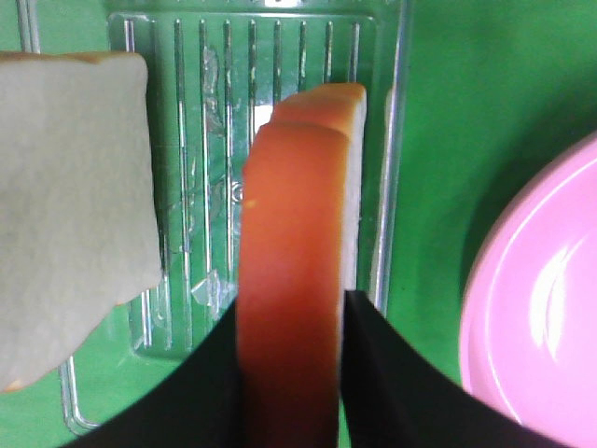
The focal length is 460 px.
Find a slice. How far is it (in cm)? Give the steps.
Position in the image: (79, 229)
Opposite edges: (80, 54), (80, 344)
Size in the image = 344 - 54 = 290 px
True size ≈ 10.5 cm
Depth = focal length × true size / size in the image = 460 × 10.5 / 290 = 16.7 cm
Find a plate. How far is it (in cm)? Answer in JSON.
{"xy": [529, 316], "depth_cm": 21.3}
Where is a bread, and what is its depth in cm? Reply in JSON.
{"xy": [299, 219], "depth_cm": 7.7}
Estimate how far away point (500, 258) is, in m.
0.20
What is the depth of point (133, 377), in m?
0.25
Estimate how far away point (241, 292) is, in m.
0.08
